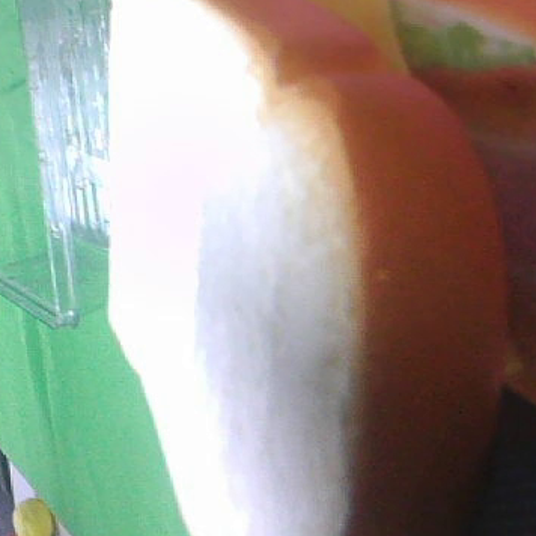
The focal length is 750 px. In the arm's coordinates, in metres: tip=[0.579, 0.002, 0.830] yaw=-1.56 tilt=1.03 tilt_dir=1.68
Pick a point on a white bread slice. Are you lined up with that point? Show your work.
White bread slice: pixel (328, 464)
Going straight down, the gripper lands at: (524, 247)
Error right in the picture: about 0.033 m (measured in the arm's xy plane; from this camera angle, the point appears left of the landing spot)
Error up in the picture: about 0.013 m (measured in the arm's xy plane; from this camera angle, the point appears below the landing spot)
Picture right, in the arm's axes = (cos(yaw), sin(yaw)) = (cos(-1.56), sin(-1.56)) = (0.011, -1.000)
Picture up, in the arm's axes = (-sin(yaw), cos(yaw)) = (1.000, 0.011)
Move = error right * picture right + error up * picture up = 0.033 * (0.011, -1.000) + 0.013 * (1.000, 0.011) = (0.013, -0.033) m
Goal = tip + move = (0.579, 0.002) + (0.013, -0.033) = (0.592, -0.031) m
Distance to move = sqrt(0.013^2 + (-0.033)^2) = 0.035 m
Lined up (within 0.02 m)? 0.035 >= 0.02, so no
